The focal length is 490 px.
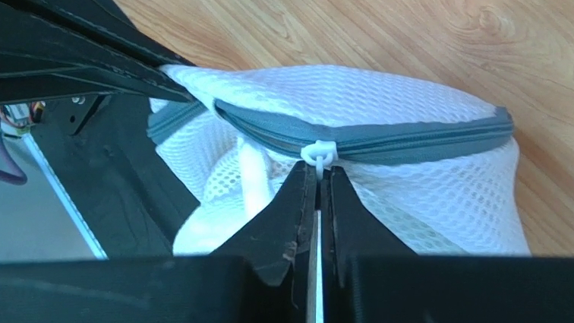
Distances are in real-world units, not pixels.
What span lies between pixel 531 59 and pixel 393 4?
0.09 metres

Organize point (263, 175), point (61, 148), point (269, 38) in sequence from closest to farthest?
point (263, 175), point (269, 38), point (61, 148)

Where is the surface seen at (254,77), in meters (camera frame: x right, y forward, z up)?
(-0.011, 0.170, 0.029)

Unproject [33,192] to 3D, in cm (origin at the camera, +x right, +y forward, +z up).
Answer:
(-22.9, 46.5, -2.7)

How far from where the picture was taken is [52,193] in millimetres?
450

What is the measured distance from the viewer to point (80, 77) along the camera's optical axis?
180mm

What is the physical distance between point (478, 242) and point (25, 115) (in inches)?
17.30

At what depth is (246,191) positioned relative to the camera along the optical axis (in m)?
0.17

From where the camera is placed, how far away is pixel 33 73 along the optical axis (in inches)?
6.53

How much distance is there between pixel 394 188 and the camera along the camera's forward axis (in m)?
0.15

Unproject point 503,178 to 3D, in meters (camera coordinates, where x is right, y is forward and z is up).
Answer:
(0.073, 0.159, -0.006)

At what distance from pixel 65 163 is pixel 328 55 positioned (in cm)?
25.9

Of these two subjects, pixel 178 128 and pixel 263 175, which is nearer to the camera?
pixel 263 175

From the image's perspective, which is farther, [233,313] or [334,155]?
[334,155]

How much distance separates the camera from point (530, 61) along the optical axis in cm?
25.1

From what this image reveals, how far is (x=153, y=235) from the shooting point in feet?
1.25

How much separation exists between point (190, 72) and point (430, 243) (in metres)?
0.10

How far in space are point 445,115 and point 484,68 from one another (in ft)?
0.42

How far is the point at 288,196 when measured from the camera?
0.11 metres

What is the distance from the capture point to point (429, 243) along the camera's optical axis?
0.492 ft

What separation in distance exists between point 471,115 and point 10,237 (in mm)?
460

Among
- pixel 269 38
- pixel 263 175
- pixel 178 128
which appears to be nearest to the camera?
pixel 263 175
